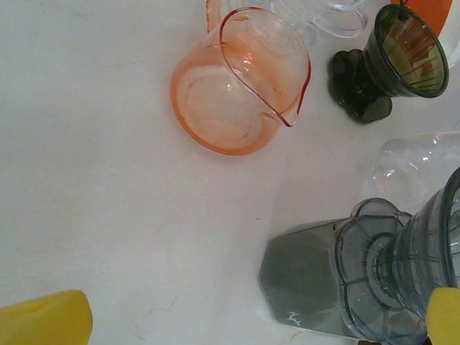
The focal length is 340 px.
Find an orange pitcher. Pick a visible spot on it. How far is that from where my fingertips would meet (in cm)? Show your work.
Where the fingertips would meet: at (258, 306), depth ~ 9.4 cm
Orange pitcher: at (214, 108), depth ~ 30.8 cm
Ahead = object depth - fingertip depth = 30.8 - 9.4 = 21.4 cm
Right of the fingertips ~ -3.6 cm
Down from the fingertips ~ -10.1 cm
Straight-line distance = sqrt(ahead**2 + right**2 + down**2) = sqrt(21.4**2 + (-3.6)**2 + (-10.1)**2) = 23.9 cm
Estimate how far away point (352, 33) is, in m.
0.342
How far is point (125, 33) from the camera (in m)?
0.287
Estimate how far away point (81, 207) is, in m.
0.236
